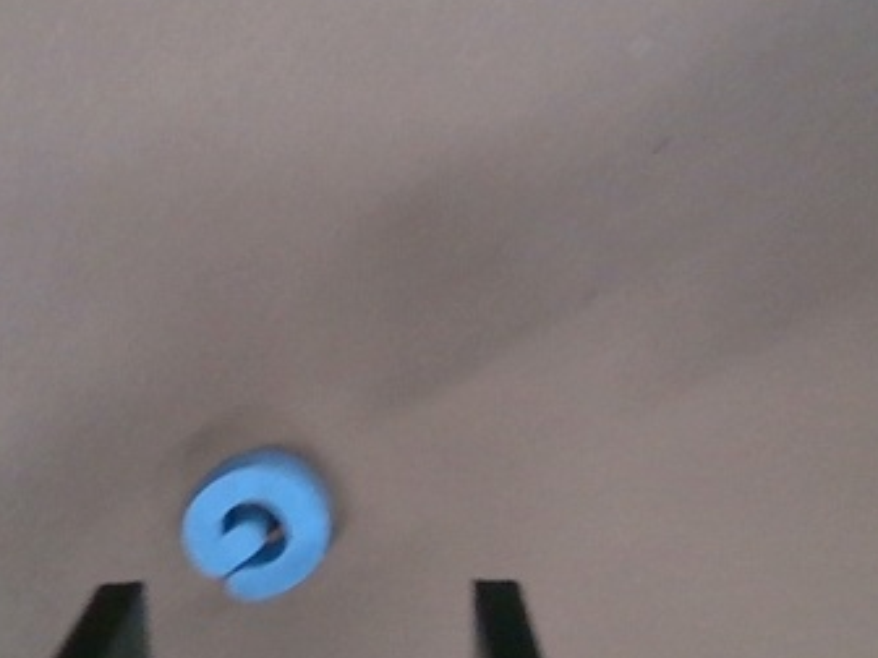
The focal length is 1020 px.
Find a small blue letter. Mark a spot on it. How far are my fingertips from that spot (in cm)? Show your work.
Where the fingertips would meet: at (308, 630), depth ~ 16.4 cm
Small blue letter: at (257, 528), depth ~ 22.5 cm
Ahead = object depth - fingertip depth = 22.5 - 16.4 = 6.1 cm
Right of the fingertips ~ -1.5 cm
Down from the fingertips ~ -0.1 cm
Straight-line distance = sqrt(ahead**2 + right**2 + down**2) = sqrt(6.1**2 + (-1.5)**2 + (-0.1)**2) = 6.3 cm
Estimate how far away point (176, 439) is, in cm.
22.7
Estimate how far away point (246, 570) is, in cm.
22.6
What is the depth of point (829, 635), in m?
0.246
